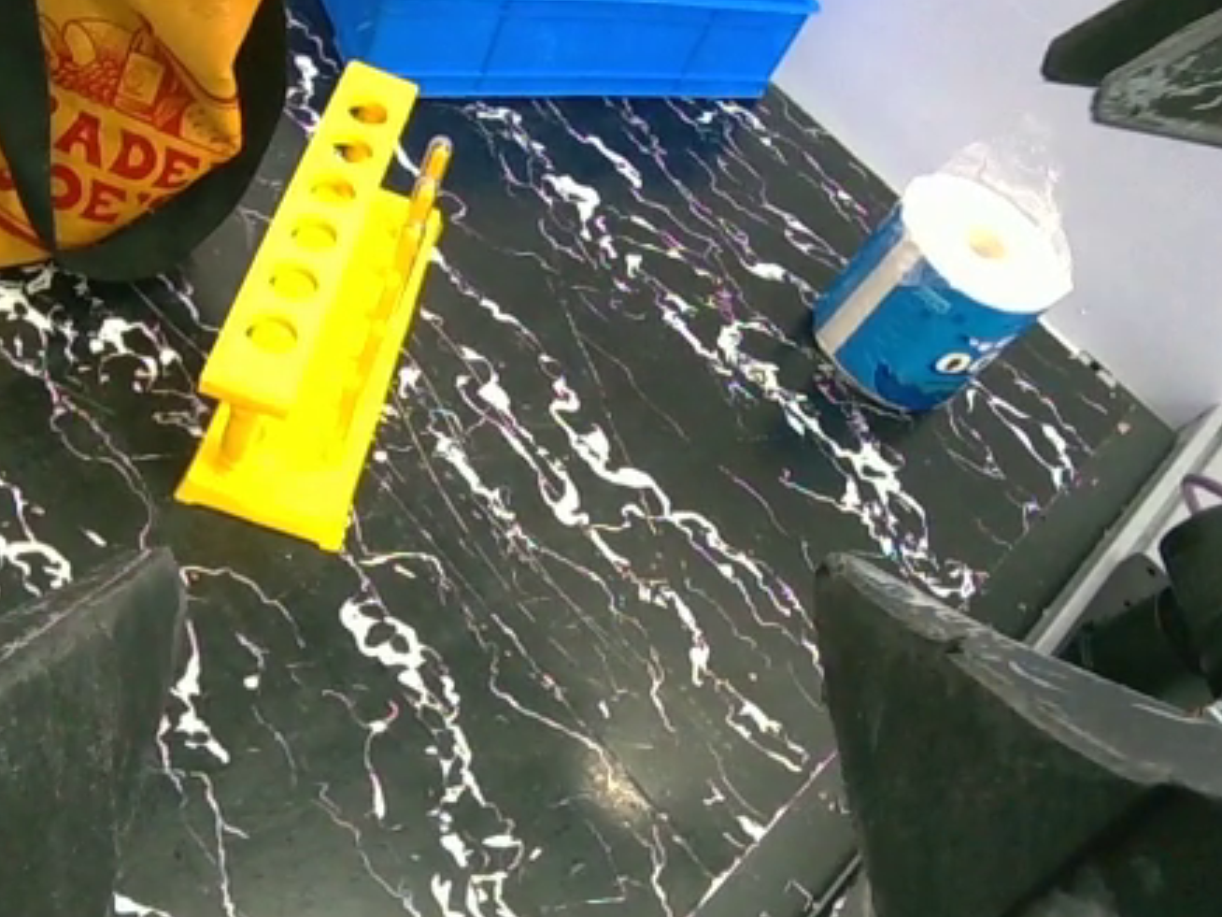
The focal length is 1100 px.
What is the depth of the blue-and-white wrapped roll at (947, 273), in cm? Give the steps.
Actual size ≈ 10.3 cm
Opposite edges: (892, 213), (1010, 342)
Size in pixels = √((1010 − 892)² + (342 − 213)²) = 175 px
Distance from the camera = focal length × actual size ÷ size in pixels = 1100 × 10.3 ÷ 175 = 64.7 cm
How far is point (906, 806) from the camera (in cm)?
11.6
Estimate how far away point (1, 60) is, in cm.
44.2
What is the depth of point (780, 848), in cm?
50.6
